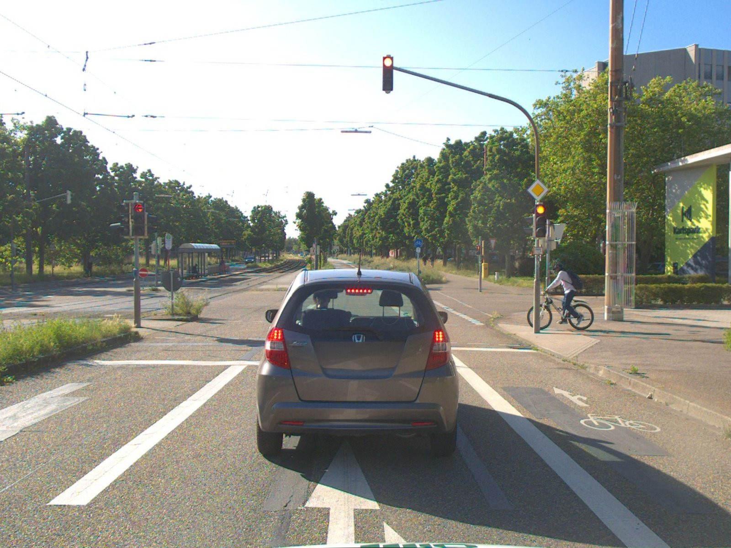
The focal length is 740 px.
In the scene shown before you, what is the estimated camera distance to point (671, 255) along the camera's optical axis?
52.0 metres

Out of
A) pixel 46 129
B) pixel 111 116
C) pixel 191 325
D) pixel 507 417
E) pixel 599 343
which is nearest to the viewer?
pixel 507 417

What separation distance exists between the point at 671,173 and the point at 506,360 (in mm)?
44069

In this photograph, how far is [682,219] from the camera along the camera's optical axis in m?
50.9

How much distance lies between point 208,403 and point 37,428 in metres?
1.93

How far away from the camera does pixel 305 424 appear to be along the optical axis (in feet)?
18.2

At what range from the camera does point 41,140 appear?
6816 cm

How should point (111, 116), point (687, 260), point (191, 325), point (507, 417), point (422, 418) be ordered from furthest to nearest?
point (687, 260) → point (111, 116) → point (191, 325) → point (507, 417) → point (422, 418)

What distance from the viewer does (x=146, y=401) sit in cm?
868

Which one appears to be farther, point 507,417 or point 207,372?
point 207,372

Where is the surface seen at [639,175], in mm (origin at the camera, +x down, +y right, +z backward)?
(-7305, 21210, -56635)

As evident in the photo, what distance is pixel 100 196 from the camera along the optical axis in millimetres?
76749

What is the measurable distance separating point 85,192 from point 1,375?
63.1 metres

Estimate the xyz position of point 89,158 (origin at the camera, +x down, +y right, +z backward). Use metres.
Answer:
(-11.90, -29.85, -80.36)

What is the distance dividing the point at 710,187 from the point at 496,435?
46987 millimetres

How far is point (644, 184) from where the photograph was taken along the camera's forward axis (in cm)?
5846

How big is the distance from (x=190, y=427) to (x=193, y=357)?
5.86m

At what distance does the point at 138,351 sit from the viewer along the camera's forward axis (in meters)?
14.0

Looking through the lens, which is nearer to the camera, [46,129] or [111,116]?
[111,116]

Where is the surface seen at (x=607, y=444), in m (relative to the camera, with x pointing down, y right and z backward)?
(1.48, 2.22, -6.71)

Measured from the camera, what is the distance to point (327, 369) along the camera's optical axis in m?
5.62

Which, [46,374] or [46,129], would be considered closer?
[46,374]

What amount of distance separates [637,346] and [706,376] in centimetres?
454
